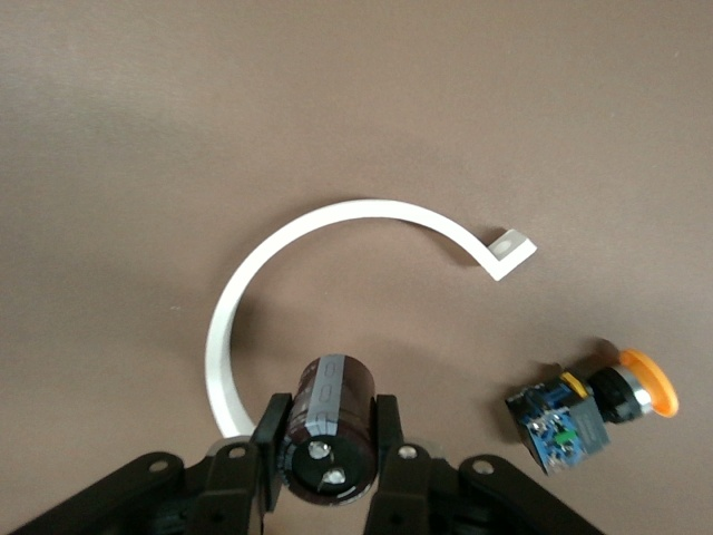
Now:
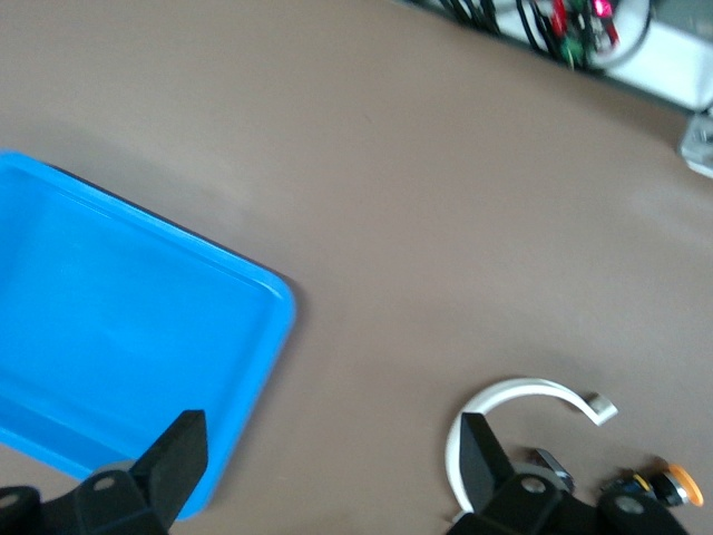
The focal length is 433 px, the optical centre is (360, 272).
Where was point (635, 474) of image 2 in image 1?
[564, 372]
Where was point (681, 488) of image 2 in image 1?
[641, 390]
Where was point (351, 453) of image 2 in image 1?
[12, 362]
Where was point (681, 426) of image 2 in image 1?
[644, 283]
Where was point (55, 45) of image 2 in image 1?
out of view
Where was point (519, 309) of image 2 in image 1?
[345, 48]
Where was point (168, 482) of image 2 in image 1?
on the gripper
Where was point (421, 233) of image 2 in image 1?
out of view
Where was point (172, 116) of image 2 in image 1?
out of view
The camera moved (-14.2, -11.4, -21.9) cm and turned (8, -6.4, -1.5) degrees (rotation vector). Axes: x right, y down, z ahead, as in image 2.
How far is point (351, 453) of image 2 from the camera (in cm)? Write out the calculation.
In image 1: (12, 362)
Lens distortion: small
Without the rotation = (12, 362) rotated by (-8, 6.4, 1.5) degrees = (72, 409)
Parallax in x = 72 - 351 = -279 px
Pixels from centre = 72 - 360 = -288 px
Depth = (focal length * move right - pixels from centre * move ahead) / parallax = (433 * (-14.2) - (-288) * (-21.9)) / (-279) = (-6148.6 - 6307.2) / (-279) = -12455.8 / (-279) = 44.6 cm
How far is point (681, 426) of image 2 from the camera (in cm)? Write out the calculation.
In image 1: (644, 283)
Lens distortion: small
Without the rotation = (644, 283) rotated by (-8, 6.4, 1.5) degrees = (723, 357)
Parallax in y = 357 - 426 = -69 px
Pixels from centre = 357 - 272 = 85 px
Depth = (focal length * move down - pixels from centre * move ahead) / parallax = (433 * (-11.4) - 85 * (-21.9)) / (-69) = (-4936.2 - (-1861.5)) / (-69) = -3074.7 / (-69) = 44.6 cm
